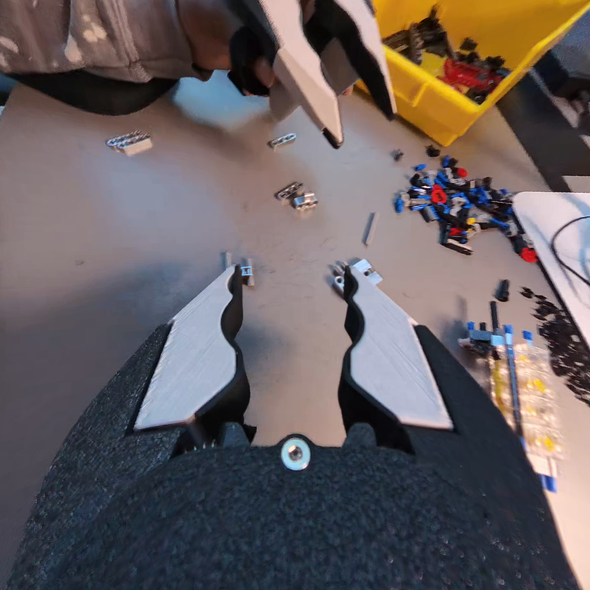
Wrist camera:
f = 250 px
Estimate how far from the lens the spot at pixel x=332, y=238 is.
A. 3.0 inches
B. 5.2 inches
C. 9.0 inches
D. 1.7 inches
C
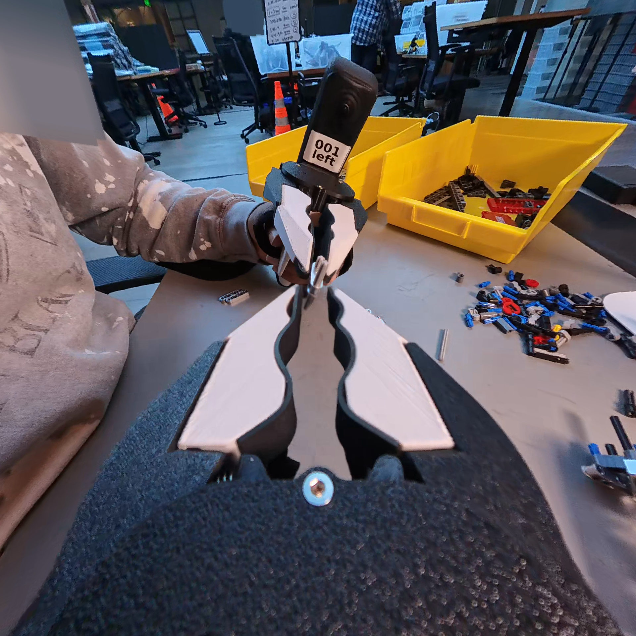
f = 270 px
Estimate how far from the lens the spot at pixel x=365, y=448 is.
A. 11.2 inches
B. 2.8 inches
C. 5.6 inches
B
